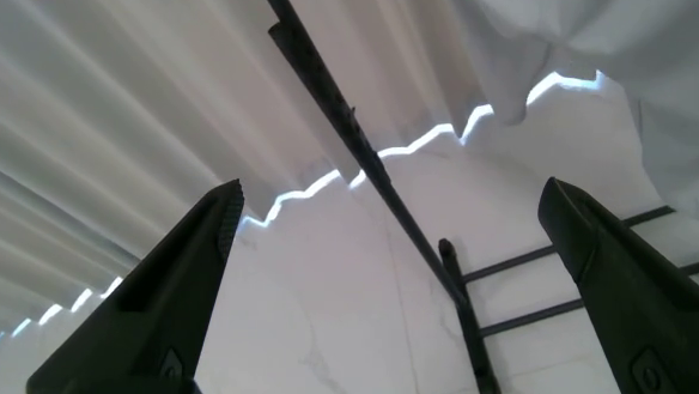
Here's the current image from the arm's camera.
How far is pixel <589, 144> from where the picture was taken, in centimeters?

101.0 centimeters

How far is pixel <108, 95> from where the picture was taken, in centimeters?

113.8 centimeters

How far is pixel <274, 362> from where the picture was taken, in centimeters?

106.3 centimeters

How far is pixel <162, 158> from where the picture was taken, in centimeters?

128.6 centimeters

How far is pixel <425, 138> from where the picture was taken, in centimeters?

132.9 centimeters

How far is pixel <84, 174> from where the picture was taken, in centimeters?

129.5 centimeters

